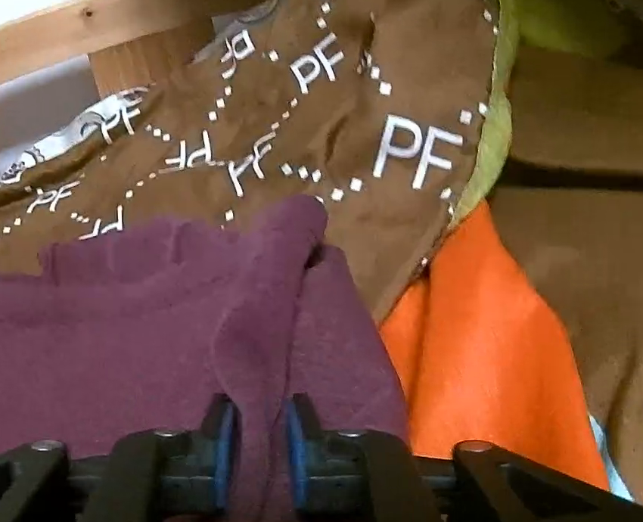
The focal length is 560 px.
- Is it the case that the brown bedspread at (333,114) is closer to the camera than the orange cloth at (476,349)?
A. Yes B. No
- B.
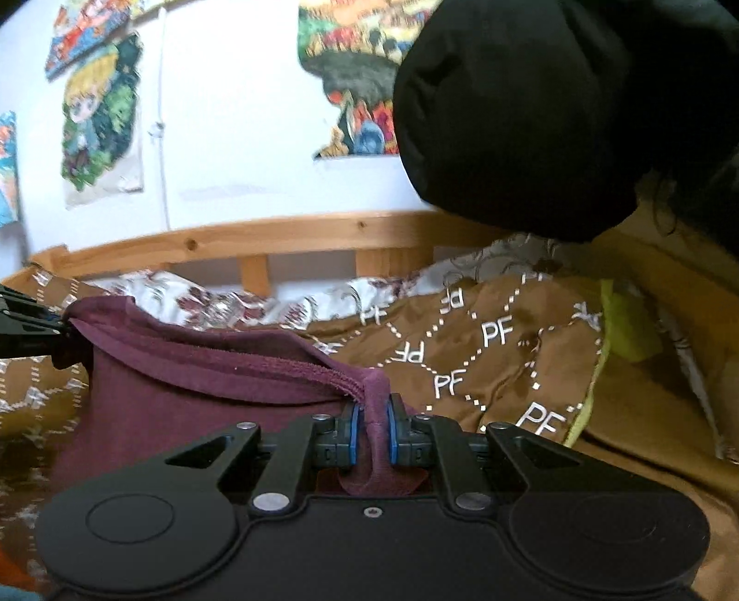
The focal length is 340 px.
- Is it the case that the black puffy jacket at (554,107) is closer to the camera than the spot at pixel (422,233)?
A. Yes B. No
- A.
